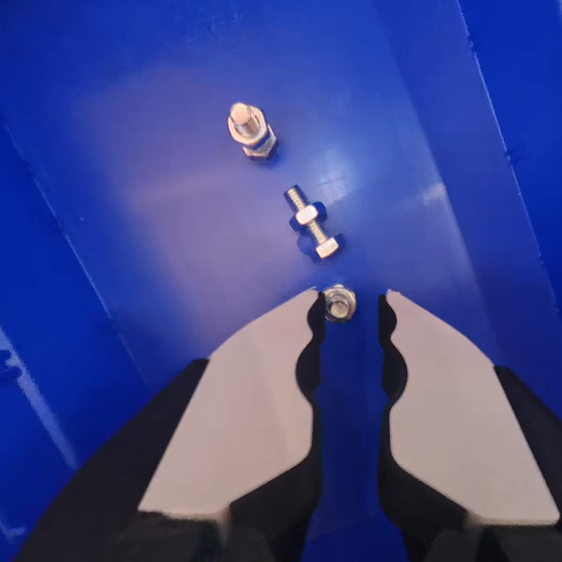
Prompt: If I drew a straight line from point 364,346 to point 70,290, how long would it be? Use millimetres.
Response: Approx. 122mm

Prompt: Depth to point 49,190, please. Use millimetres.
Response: Approx. 190mm

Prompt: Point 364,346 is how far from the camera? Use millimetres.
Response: Approx. 174mm

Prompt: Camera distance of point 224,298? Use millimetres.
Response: Approx. 182mm

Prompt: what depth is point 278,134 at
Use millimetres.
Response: Approx. 174mm

